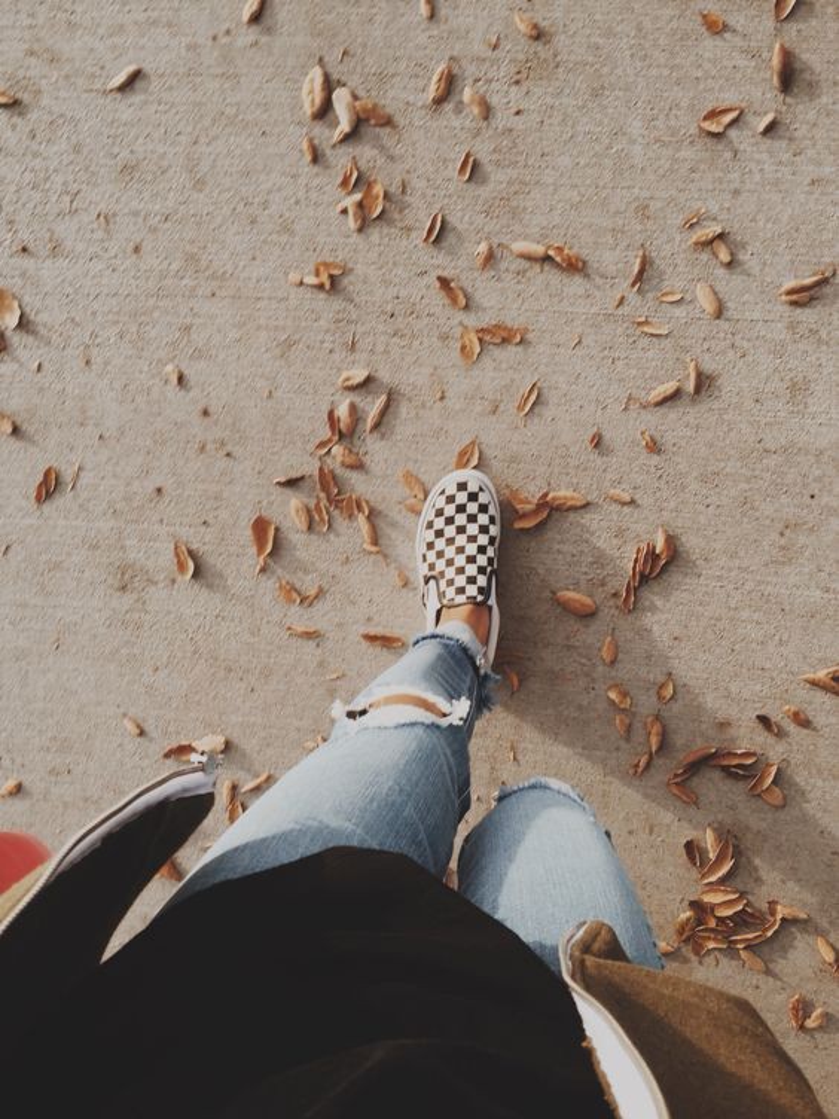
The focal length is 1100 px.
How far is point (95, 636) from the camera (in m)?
1.399
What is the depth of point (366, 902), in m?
0.870
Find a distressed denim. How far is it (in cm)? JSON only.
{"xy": [429, 805], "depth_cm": 105.0}
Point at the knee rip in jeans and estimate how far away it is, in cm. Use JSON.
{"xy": [402, 710], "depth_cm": 115.0}
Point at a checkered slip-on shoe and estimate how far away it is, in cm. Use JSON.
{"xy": [460, 548], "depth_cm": 129.6}
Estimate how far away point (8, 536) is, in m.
1.400
